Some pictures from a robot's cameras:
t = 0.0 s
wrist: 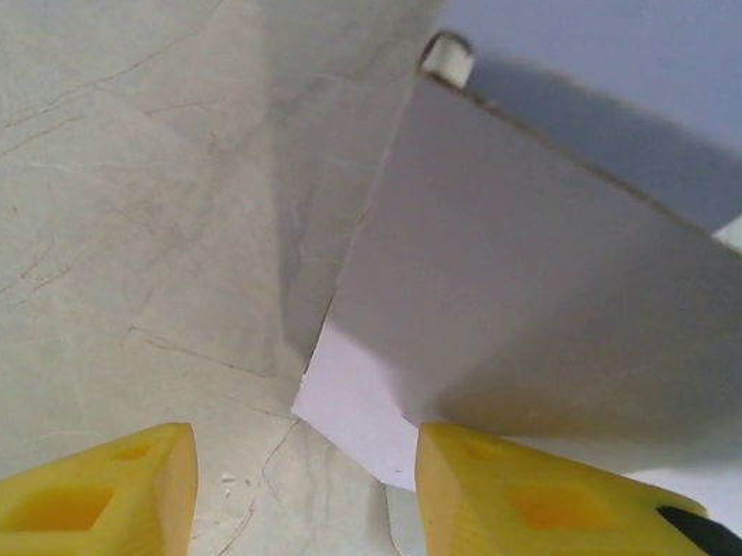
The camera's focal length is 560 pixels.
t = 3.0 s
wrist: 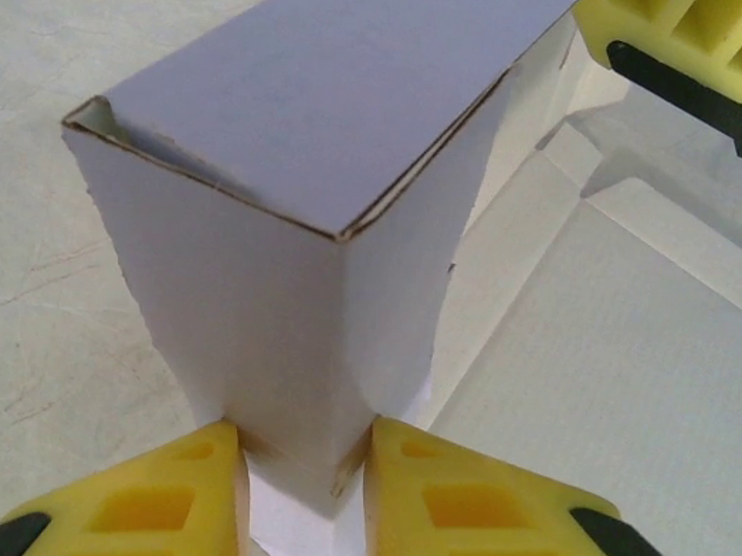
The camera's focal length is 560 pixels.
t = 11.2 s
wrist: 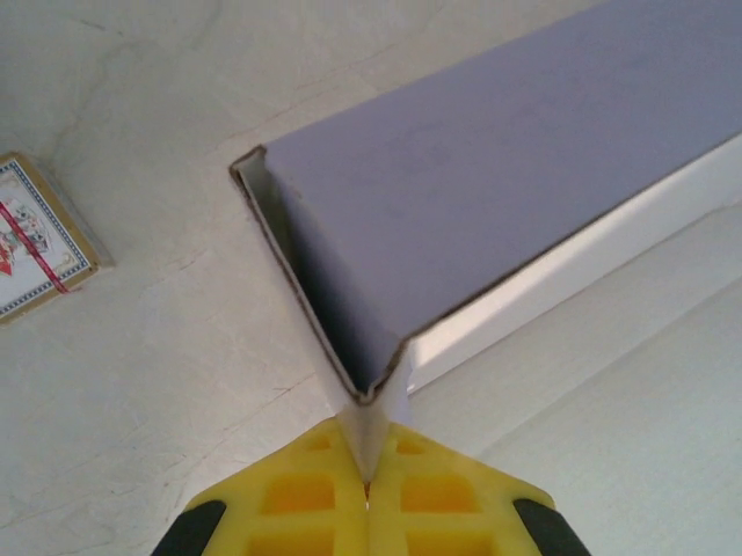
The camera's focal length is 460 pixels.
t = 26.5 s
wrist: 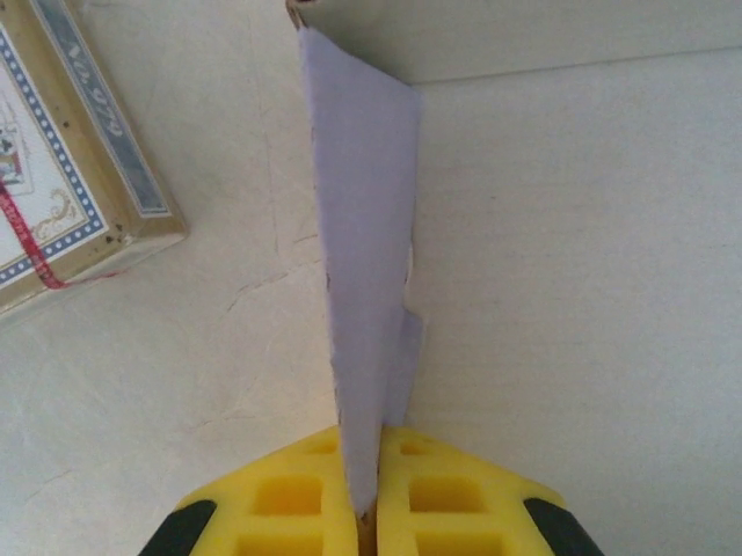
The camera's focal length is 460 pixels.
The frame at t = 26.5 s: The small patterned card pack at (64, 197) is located 73mm from the end effector's fingertips.
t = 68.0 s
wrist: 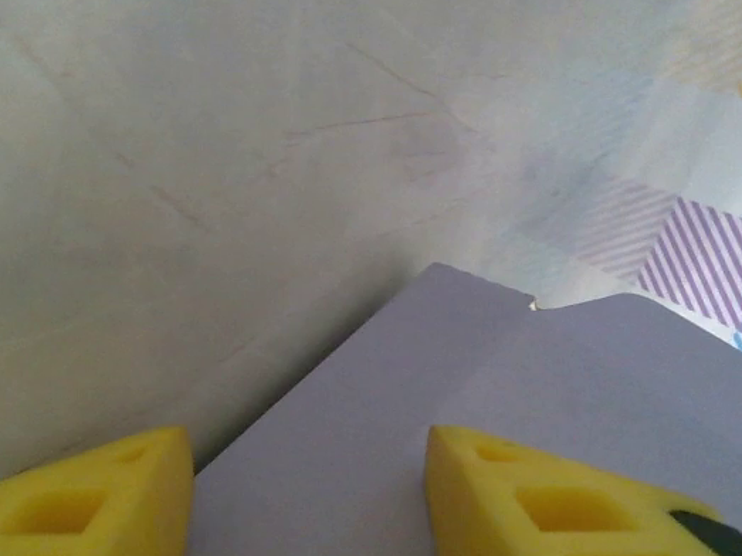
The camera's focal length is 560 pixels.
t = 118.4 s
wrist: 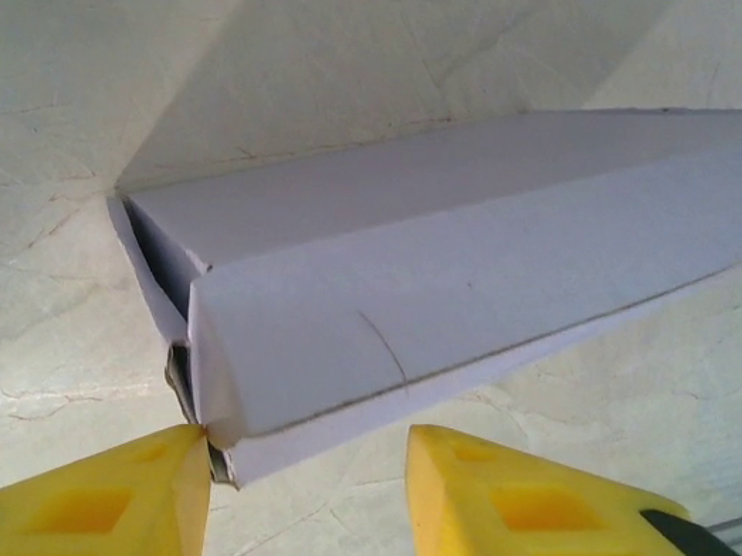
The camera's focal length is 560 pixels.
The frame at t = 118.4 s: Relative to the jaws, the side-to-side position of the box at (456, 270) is 27mm right.
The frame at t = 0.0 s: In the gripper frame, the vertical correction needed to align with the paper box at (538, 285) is 41mm up.
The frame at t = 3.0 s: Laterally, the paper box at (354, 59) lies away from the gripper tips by 5mm right.
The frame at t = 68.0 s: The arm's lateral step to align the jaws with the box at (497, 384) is 38mm right.
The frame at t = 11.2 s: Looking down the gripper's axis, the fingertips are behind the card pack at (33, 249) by 108mm.
